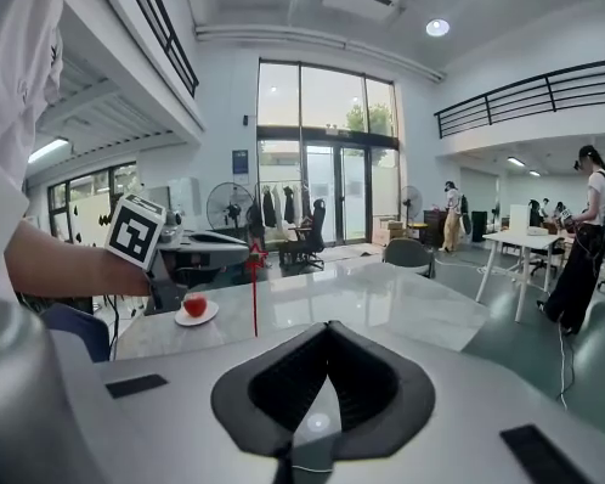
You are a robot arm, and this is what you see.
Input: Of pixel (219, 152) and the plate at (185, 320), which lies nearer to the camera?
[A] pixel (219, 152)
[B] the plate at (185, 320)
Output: B
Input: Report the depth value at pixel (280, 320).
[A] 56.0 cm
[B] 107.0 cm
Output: A
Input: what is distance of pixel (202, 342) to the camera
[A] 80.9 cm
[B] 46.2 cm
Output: B
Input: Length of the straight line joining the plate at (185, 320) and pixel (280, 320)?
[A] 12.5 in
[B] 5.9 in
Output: A
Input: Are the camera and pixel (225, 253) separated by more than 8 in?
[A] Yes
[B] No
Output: A
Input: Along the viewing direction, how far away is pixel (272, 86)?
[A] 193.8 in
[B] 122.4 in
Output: B
